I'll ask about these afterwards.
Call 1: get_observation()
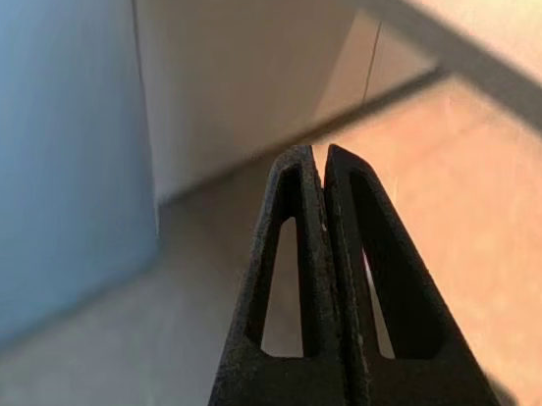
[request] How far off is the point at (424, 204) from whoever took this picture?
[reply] 1.59m
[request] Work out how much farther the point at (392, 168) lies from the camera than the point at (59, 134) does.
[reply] 0.67m
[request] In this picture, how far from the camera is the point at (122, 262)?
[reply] 1.32m
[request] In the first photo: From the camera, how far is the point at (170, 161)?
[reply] 1.33m
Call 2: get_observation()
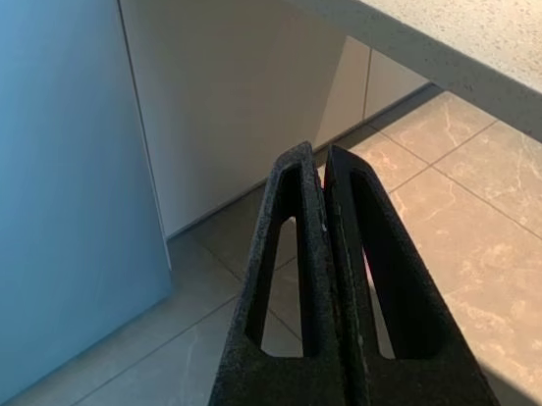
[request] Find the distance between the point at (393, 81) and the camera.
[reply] 1.67m
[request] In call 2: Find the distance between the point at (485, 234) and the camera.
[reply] 1.55m
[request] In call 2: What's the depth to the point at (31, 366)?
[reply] 1.22m
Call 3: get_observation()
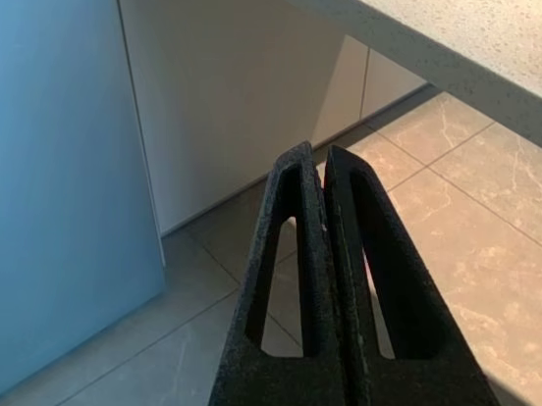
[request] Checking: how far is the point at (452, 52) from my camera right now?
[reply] 0.54m
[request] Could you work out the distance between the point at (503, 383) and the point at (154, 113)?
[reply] 0.86m
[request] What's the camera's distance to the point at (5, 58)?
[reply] 0.84m
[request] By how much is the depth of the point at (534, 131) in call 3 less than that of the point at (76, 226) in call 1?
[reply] 0.65m
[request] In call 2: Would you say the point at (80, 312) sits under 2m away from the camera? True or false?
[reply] true
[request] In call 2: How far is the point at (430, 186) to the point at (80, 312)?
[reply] 0.93m
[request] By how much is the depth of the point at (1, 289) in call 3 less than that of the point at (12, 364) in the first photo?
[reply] 0.17m
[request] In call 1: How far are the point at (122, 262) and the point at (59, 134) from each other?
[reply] 0.39m
